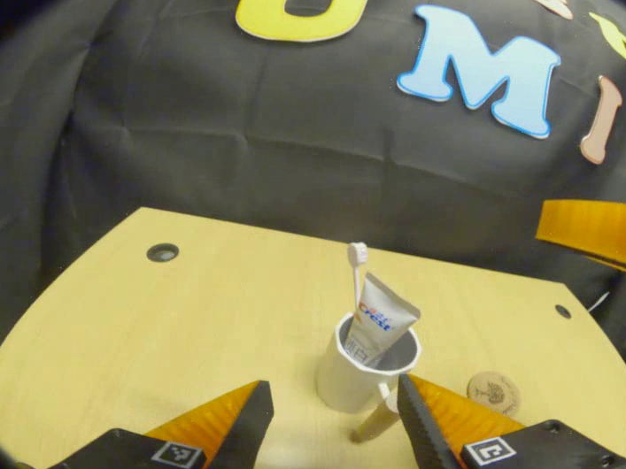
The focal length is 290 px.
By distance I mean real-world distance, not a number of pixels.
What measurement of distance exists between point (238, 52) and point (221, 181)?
341mm

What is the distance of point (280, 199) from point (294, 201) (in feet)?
0.105

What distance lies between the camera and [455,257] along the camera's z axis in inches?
26.11

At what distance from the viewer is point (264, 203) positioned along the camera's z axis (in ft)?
2.059

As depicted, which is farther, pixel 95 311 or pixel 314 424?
pixel 95 311

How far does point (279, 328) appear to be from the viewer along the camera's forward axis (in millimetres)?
351

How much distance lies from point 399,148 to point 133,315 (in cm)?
59.0

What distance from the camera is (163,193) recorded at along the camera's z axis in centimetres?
62.5

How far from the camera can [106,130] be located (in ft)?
1.796

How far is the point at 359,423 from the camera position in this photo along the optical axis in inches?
9.18

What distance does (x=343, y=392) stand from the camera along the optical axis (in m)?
0.224

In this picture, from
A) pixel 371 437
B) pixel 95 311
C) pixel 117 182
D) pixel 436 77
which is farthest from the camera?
pixel 117 182

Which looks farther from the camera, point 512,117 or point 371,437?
point 512,117

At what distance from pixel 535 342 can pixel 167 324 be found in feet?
1.983

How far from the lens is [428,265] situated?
1.846ft

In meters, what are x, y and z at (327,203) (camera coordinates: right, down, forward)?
(0.031, -0.079, 0.619)

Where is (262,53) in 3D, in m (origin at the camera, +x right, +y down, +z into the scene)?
(-0.112, -0.439, 0.480)

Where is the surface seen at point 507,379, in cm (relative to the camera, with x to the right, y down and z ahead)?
(28.5, 23.7, 29.0)

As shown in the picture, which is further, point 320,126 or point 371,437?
point 320,126

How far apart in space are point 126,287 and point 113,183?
1.434 feet

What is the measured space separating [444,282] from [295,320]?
317 mm

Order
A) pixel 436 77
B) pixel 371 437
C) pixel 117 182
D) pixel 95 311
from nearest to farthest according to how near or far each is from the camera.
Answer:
pixel 371 437, pixel 95 311, pixel 436 77, pixel 117 182

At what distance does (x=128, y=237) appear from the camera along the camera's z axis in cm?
47.2
